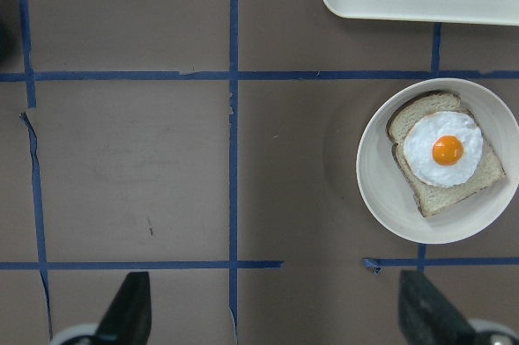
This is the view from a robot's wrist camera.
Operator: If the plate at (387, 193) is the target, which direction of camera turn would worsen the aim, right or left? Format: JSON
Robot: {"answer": "left"}
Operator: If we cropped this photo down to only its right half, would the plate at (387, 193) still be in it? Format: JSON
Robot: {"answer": "yes"}
